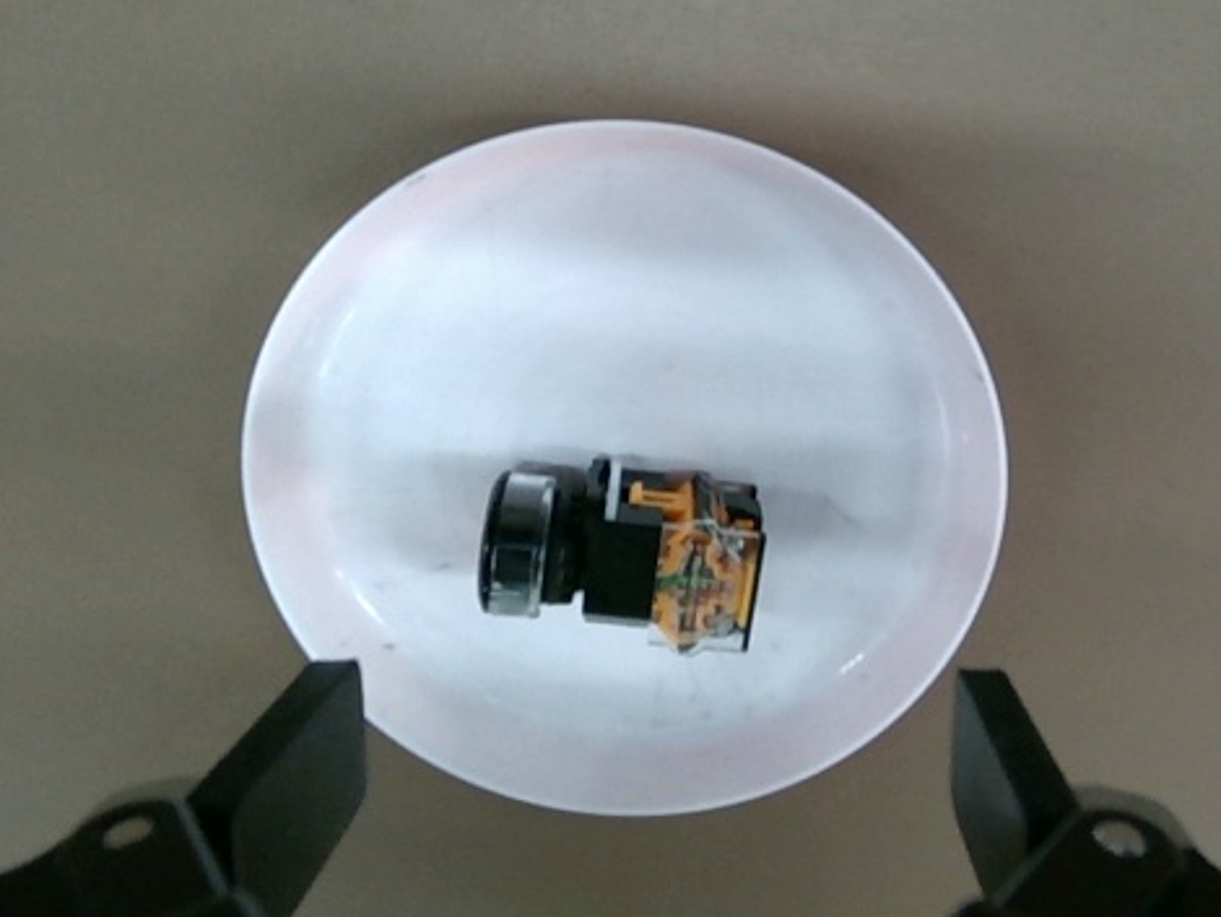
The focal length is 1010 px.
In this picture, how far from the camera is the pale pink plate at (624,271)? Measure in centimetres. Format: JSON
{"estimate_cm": 24.8}
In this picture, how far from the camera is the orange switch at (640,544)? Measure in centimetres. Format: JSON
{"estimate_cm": 23.7}
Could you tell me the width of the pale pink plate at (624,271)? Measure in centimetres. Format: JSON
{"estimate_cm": 18.5}
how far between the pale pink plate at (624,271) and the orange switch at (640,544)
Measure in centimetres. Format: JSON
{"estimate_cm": 6.6}
